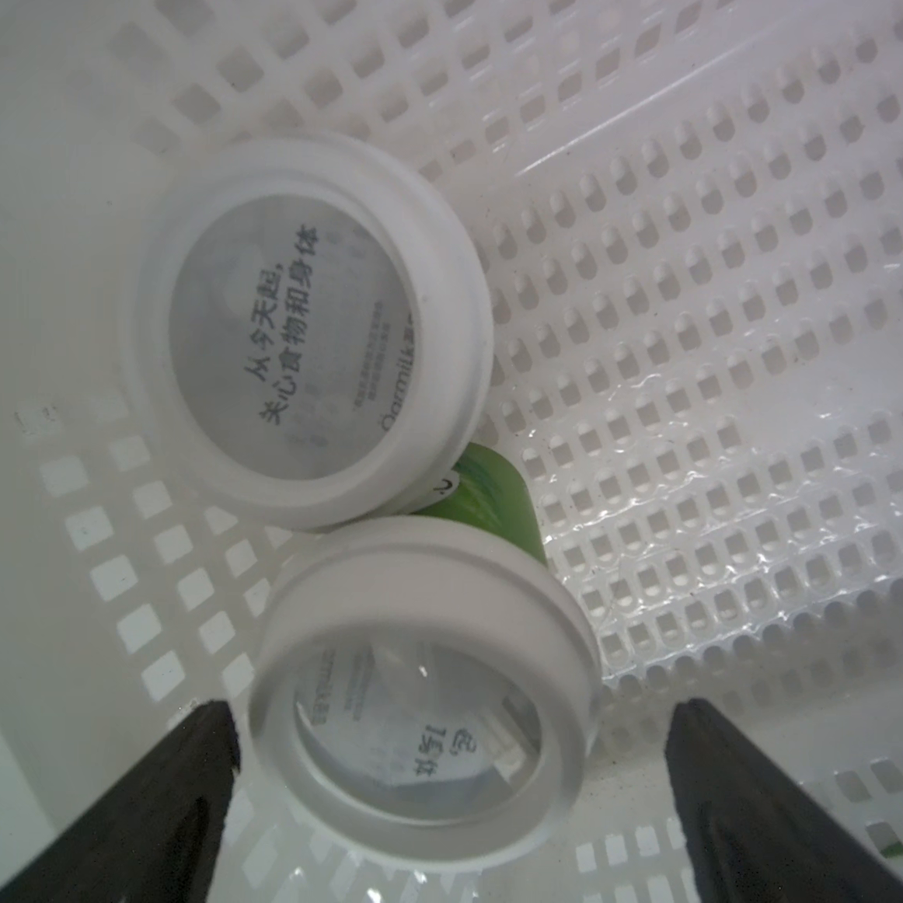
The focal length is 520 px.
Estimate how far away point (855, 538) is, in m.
0.158
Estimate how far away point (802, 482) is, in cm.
15.8
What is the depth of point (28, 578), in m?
0.087
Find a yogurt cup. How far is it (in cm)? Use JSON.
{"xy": [311, 334], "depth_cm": 9.4}
